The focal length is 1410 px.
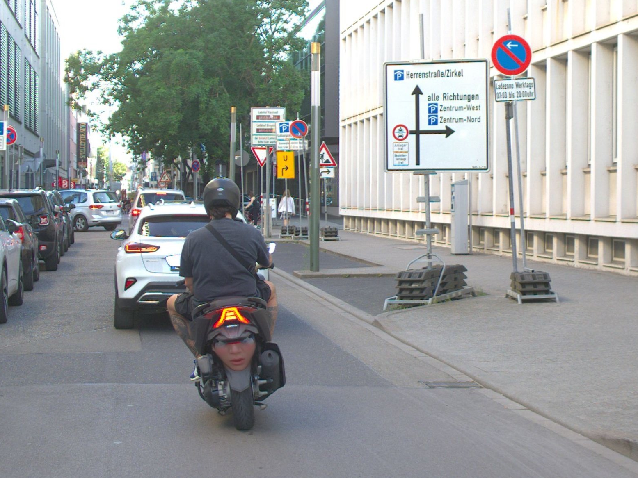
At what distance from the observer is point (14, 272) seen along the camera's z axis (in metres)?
17.2

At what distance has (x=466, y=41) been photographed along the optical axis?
1341 inches

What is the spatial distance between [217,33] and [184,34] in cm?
547

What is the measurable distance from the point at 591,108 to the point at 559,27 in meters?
2.38

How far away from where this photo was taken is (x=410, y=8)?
1639 inches

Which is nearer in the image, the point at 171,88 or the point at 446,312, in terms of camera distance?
the point at 446,312

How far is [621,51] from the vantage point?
23.7m

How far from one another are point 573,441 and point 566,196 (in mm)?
17211

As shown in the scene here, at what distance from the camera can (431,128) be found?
798 inches

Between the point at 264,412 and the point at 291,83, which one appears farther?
the point at 291,83

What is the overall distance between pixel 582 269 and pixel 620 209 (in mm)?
1487

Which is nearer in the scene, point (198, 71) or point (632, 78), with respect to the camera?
point (632, 78)

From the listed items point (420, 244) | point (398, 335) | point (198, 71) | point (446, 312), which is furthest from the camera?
point (198, 71)

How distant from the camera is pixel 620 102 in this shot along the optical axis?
23739 millimetres

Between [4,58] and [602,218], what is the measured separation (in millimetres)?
45766

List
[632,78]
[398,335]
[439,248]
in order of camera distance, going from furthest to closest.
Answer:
[439,248]
[632,78]
[398,335]

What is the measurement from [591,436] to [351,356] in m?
5.04

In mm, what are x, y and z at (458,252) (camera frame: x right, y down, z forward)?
(3197, 312, 32229)

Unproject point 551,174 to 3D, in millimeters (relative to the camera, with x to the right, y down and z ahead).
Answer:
(4577, -1257, 27621)

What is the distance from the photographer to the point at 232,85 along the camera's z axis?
65616 mm

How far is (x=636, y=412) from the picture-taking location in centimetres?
1049

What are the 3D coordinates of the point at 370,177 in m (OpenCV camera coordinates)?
(1.80, -2.15, 49.51)

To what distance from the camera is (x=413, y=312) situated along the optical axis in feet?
60.1
